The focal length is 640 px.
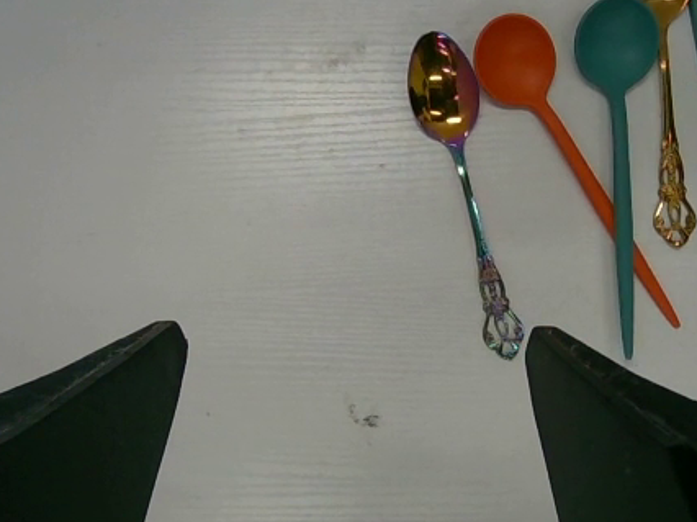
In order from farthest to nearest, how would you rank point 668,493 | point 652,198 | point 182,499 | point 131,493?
point 182,499
point 652,198
point 131,493
point 668,493

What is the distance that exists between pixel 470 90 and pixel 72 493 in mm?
260

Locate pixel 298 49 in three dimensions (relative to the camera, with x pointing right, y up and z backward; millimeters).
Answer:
(-26, 109, -333)

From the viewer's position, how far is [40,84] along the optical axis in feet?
1.142

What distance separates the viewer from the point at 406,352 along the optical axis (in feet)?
1.054

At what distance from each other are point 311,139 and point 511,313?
134 millimetres

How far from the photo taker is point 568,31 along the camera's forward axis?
319mm

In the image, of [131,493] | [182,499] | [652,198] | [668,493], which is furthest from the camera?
[182,499]

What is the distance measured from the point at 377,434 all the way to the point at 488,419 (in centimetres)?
5.6

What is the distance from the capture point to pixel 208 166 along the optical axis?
33.6 centimetres

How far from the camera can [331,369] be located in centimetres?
32.5

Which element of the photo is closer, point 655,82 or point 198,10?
point 655,82

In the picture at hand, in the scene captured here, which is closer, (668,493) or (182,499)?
(668,493)

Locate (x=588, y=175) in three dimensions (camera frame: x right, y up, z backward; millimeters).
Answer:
(118, 42, -309)

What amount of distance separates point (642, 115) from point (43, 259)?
0.318 metres

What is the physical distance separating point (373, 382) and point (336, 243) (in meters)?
0.073

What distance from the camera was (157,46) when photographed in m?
0.342

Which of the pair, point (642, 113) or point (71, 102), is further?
point (71, 102)

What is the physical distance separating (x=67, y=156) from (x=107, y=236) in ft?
0.158

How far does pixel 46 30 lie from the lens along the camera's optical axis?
349 mm

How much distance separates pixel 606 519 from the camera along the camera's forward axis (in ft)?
0.324

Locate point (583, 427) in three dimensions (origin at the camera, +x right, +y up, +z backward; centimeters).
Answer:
(4.1, -2.9, -10.9)

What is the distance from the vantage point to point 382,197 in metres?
0.326
